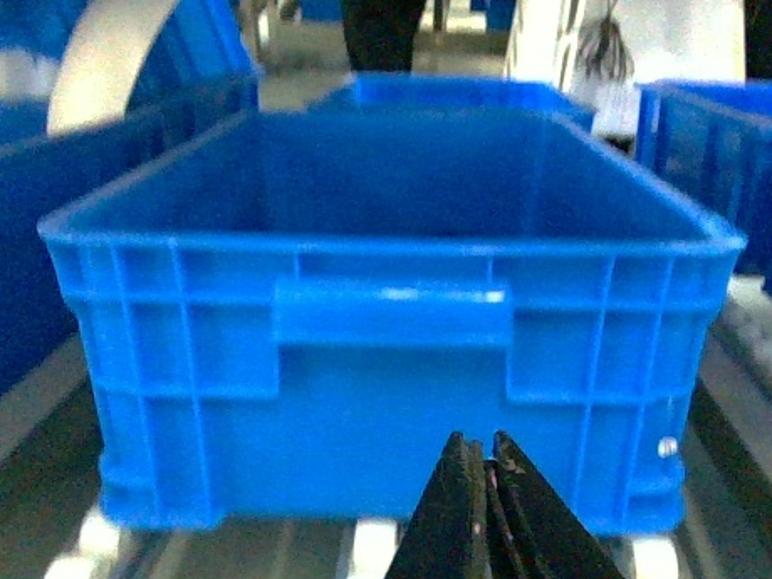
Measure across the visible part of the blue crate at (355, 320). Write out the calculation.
Actual span ≈ 29.3 cm
Opposite edges: (78, 317), (707, 324)
Span in the image = √((707 - 78)² + (324 - 317)²) = 629 px
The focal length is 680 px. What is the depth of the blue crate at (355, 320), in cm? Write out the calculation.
Depth = focal length · actual span / span in the image = 680 · 29.3 / 629 = 31.7 cm
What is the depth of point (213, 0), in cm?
101.2
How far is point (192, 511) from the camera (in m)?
0.357
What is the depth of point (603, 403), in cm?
32.8
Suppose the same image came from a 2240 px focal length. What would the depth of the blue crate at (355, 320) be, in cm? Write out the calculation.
Depth = focal length · actual span / span in the image = 2240 · 29.3 / 629 = 104.3 cm
